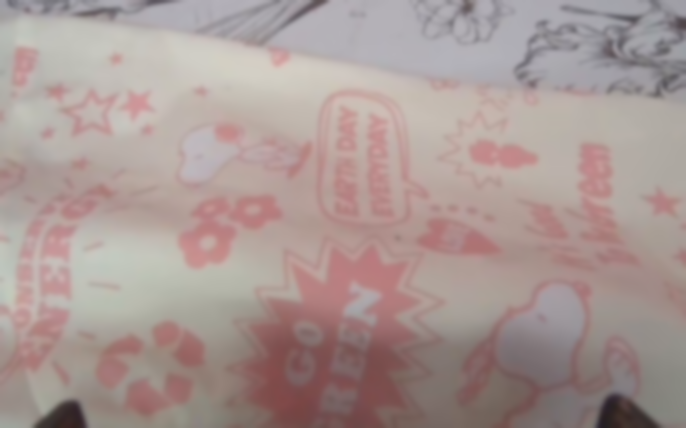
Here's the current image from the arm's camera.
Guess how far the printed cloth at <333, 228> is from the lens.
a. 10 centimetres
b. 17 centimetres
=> b
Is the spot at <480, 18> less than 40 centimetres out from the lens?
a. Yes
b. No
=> a
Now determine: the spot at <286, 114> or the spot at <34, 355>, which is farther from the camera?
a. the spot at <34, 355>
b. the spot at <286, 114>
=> b
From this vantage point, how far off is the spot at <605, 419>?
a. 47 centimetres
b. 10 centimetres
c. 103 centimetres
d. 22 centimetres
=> b
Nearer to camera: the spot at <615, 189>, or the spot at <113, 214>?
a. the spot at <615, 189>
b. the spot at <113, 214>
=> b
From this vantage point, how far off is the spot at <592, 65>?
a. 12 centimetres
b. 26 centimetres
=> b
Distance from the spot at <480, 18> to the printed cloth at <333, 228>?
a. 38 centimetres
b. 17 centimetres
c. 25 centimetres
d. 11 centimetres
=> b
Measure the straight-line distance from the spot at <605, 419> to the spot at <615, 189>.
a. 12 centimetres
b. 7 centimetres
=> a
